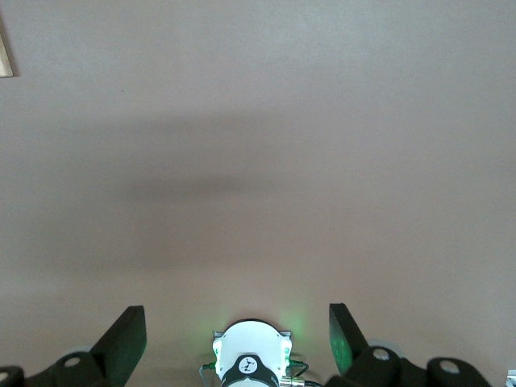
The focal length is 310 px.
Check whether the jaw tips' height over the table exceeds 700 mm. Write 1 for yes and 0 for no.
0
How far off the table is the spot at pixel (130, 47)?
It's 0 mm up.
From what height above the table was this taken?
The camera is at 564 mm.
